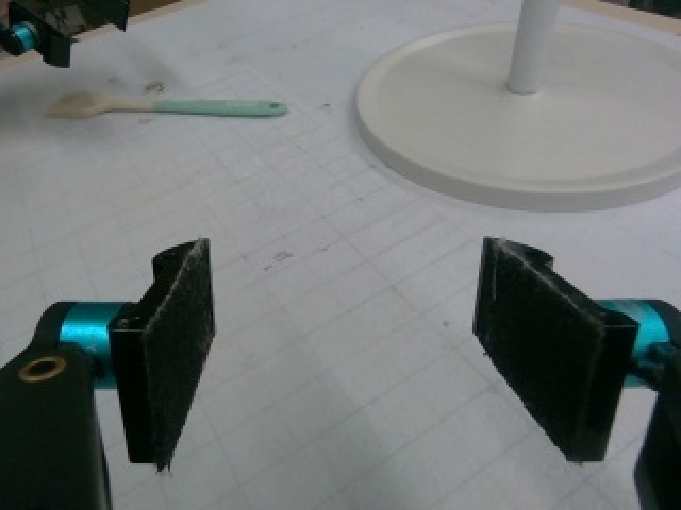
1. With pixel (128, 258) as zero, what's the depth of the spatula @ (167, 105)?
11.1 centimetres
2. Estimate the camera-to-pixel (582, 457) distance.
7.8 centimetres
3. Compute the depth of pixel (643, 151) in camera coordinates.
24.5 centimetres
